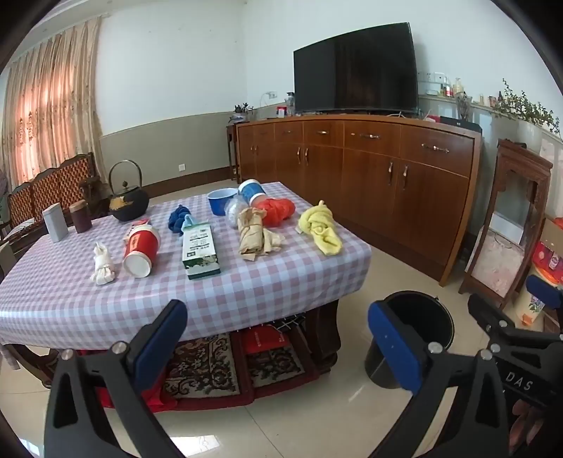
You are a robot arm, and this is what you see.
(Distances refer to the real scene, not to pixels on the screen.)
[INFO] dist pixel column 271, row 99 to pixel column 376, row 315: 271 centimetres
[INFO] distance camera to pixel column 334, row 163: 127 centimetres
[INFO] depth at pixel column 397, row 367: 7 centimetres
[INFO] pixel column 376, row 315/pixel column 271, row 99 farther from lens: Pixel column 271, row 99
[INFO] pixel column 389, row 384 depth: 47 centimetres
